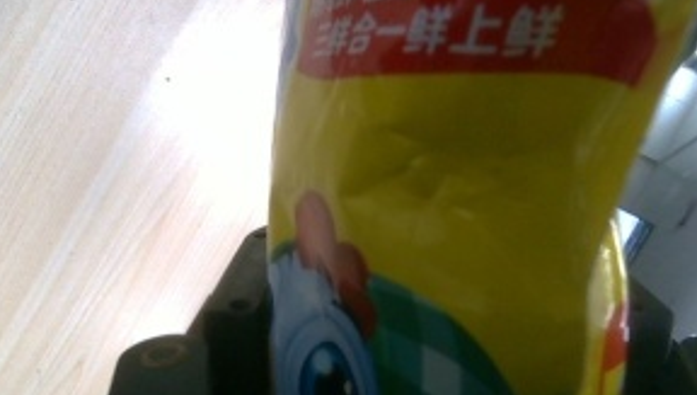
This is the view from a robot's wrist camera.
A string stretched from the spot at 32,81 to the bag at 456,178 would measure 7.3 inches.
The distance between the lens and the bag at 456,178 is 2.2 inches.
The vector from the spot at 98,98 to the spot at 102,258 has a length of 3.8 inches.
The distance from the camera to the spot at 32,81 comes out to 7.5 inches.
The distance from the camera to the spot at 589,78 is 2.1 inches.
